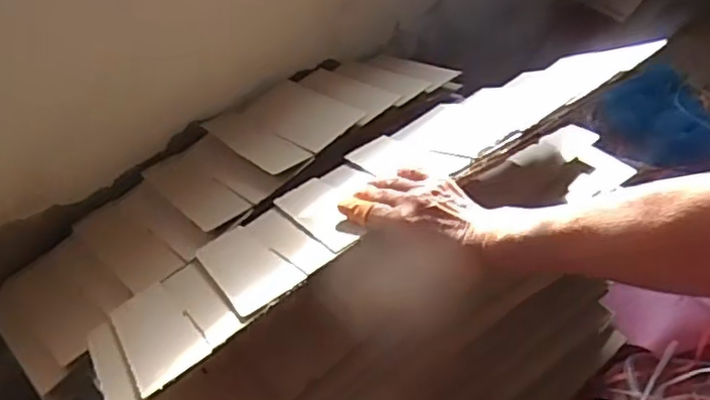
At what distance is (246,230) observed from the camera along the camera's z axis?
66.6cm

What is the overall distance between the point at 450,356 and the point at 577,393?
0.268 m

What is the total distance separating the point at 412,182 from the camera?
0.554 m

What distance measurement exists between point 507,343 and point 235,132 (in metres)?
0.421

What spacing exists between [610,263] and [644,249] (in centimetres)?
2.8

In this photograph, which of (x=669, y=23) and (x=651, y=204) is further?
(x=669, y=23)

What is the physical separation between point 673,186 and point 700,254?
4.7 centimetres

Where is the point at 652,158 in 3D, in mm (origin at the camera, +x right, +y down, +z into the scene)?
(496, -69, 1059)

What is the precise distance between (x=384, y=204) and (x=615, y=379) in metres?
0.523

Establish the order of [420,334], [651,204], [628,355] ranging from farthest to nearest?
[628,355] → [420,334] → [651,204]

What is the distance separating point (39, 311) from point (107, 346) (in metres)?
0.147

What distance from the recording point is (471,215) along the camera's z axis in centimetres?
53.2

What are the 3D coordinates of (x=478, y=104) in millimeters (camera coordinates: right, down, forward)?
(146, -113, 754)

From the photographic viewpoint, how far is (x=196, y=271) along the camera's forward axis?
2.100 ft

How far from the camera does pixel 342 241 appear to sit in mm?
552

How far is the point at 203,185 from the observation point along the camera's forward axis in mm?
757

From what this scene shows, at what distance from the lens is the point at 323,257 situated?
0.543 m

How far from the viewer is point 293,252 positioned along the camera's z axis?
0.572 m

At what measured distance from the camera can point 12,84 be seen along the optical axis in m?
0.716

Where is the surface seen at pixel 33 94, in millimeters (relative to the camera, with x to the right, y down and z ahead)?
(-363, -119, 738)

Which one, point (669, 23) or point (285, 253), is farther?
point (669, 23)

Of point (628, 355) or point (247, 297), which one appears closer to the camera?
point (247, 297)

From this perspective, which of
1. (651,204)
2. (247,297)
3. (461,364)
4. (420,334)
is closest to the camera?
(651,204)
